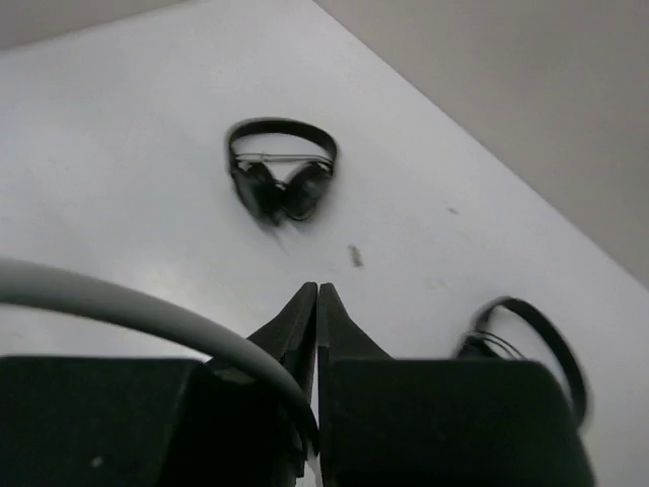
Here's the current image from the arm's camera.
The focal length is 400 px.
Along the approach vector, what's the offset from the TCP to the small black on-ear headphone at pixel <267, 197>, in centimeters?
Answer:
25.5 cm
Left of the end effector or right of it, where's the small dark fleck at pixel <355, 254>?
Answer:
right
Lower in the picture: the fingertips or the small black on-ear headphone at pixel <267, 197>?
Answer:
the fingertips
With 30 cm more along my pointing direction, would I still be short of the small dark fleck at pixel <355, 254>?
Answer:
no
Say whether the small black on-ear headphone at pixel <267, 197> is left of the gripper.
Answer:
yes
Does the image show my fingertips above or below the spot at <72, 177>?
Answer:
below
